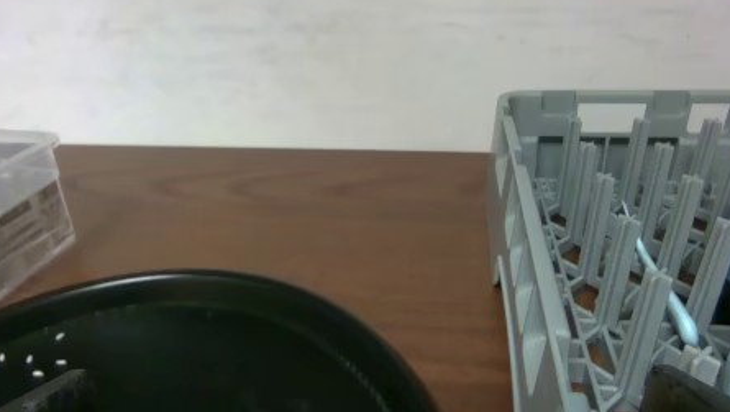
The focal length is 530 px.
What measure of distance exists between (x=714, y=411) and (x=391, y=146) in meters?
0.562

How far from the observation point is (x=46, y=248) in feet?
1.470

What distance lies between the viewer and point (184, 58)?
24.50 inches

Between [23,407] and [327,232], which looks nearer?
[23,407]

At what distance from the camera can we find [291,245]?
46.5cm

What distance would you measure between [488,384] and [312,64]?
40.9cm

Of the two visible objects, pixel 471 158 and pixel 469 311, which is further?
pixel 471 158

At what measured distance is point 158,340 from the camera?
35.7 cm

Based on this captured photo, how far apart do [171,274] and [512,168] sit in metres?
0.255

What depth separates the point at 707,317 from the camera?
307mm

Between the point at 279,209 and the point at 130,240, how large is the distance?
5.45 inches

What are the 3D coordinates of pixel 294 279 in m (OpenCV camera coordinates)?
(-0.055, 0.058, 0.420)

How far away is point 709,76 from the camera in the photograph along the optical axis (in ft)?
1.751

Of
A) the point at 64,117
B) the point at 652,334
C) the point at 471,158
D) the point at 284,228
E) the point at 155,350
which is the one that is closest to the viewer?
the point at 652,334

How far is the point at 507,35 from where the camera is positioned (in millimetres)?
548

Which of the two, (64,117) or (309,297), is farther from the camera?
(64,117)

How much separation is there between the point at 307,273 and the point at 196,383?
0.428 feet

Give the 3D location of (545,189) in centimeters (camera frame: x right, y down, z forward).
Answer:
(16.5, -1.5, 48.5)

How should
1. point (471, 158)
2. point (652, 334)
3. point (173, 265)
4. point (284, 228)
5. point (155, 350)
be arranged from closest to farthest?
1. point (652, 334)
2. point (155, 350)
3. point (173, 265)
4. point (284, 228)
5. point (471, 158)

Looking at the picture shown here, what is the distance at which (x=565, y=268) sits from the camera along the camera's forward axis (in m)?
0.388

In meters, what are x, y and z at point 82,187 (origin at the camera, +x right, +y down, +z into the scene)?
(-0.311, -0.020, 0.588)

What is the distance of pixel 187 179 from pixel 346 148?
0.186 meters

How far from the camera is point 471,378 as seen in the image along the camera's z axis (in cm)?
32.0
